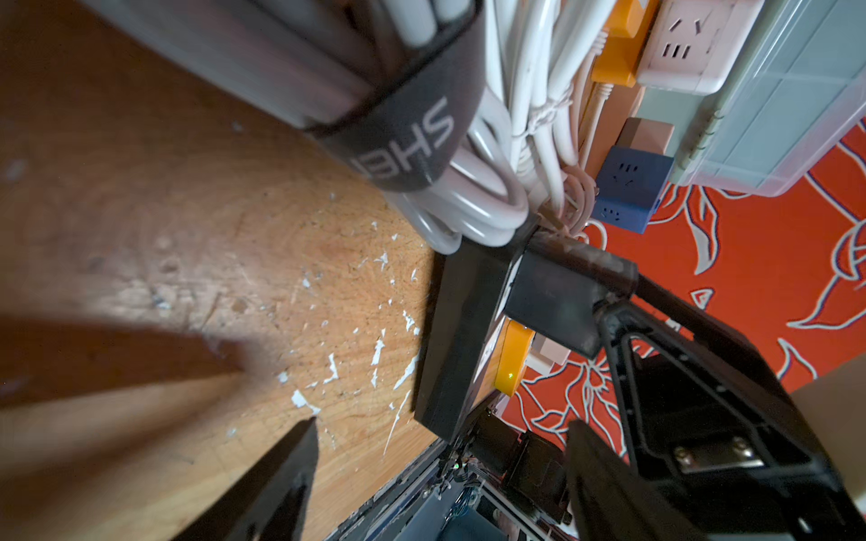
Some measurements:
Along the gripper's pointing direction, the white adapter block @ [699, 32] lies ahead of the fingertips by 19.3 cm.
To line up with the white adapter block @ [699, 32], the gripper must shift right.
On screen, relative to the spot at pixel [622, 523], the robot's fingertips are higher.
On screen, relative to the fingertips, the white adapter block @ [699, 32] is higher.
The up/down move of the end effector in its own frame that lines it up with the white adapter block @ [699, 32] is 12.7 cm up.
